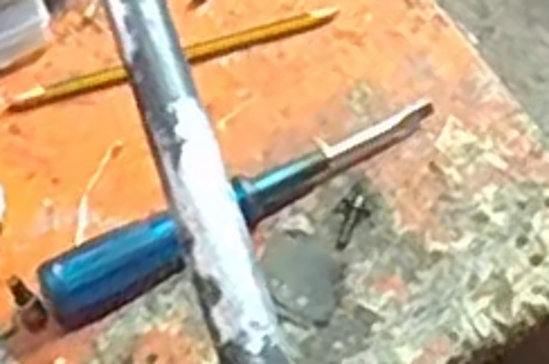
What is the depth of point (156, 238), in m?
0.595
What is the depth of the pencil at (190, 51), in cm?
67.7
